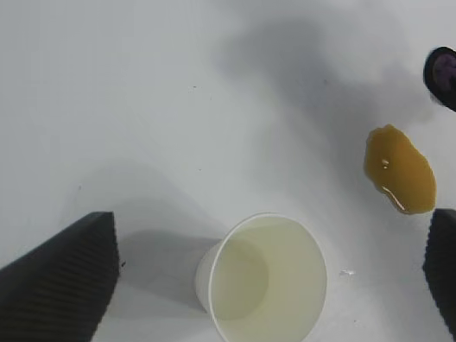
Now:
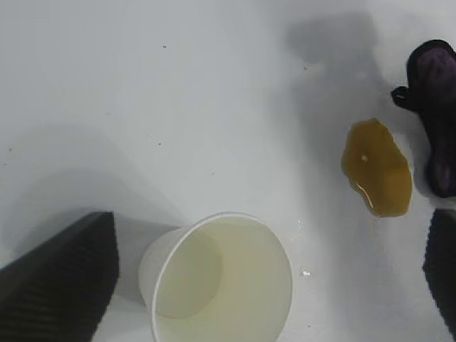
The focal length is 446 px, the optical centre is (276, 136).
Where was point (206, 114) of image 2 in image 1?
[236, 139]
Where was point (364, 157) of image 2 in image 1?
[384, 161]
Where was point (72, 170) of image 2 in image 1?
[130, 199]
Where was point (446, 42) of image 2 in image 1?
[450, 49]
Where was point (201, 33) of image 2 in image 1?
[223, 71]
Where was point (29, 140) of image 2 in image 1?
[93, 178]
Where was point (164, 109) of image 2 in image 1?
[200, 139]
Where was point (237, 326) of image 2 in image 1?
[286, 316]
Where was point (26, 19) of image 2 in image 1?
[80, 81]
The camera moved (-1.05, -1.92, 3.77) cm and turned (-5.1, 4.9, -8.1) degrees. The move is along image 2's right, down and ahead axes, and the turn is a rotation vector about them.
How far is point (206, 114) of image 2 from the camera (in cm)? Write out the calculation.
Same point in image 1: (236, 139)
Lens distortion: small
Corrected for the turn = (236, 139) rotated by (5.1, -4.9, 8.1) degrees = (200, 91)
Disparity in y = 91 - 114 = -23 px
Pixels from centre = 91 - 136 = -45 px
Depth = (focal length * move down - pixels from centre * move ahead) / disparity = (446 * (-1.92) - (-45) * 3.77) / (-23) = (-856.32 - (-169.65)) / (-23) = -686.67 / (-23) = 29.9 cm
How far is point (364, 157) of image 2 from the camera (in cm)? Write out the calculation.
Same point in image 1: (384, 161)
Lens distortion: small
Corrected for the turn = (384, 161) rotated by (5.1, -4.9, 8.1) degrees = (343, 133)
Disparity in y = 133 - 157 = -24 px
Pixels from centre = 133 - 136 = -3 px
Depth = (focal length * move down - pixels from centre * move ahead) / disparity = (446 * (-1.92) - (-3) * 3.77) / (-24) = (-856.32 - (-11.31)) / (-24) = -845.01 / (-24) = 35.2 cm
